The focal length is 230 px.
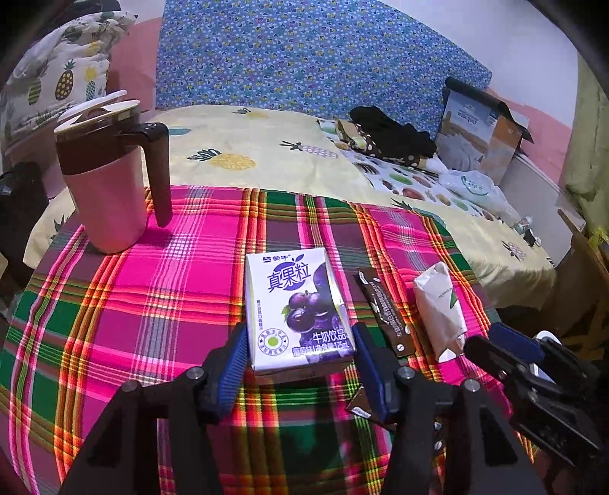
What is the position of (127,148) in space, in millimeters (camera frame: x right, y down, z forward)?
(-136, -93, 128)

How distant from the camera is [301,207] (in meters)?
0.283

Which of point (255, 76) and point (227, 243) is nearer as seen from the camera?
point (227, 243)

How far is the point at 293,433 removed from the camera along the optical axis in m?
0.120

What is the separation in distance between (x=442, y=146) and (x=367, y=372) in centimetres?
147.5

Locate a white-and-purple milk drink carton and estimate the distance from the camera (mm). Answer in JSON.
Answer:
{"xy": [297, 308], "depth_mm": 116}

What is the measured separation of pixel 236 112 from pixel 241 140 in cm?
40.9

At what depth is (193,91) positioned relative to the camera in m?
0.842

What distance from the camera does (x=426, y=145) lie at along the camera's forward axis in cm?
85.4

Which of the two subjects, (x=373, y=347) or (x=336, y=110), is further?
(x=336, y=110)

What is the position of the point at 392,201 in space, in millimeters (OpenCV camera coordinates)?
(237, -169, 564)

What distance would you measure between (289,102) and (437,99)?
0.877 m

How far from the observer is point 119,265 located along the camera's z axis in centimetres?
17.0

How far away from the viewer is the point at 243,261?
0.685 ft

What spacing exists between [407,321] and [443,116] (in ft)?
4.660

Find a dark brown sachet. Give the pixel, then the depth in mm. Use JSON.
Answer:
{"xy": [381, 308], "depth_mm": 197}

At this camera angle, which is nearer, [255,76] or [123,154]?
[123,154]

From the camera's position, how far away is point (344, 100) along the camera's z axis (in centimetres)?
98.5

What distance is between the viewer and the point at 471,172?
0.846 m
